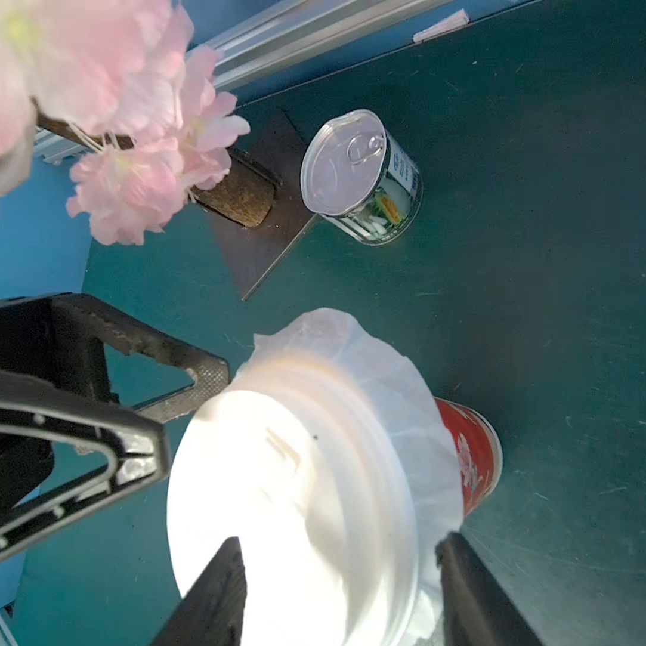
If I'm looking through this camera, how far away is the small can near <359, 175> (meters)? 0.287 m or so.
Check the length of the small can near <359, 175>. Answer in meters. Approximately 0.096 m.
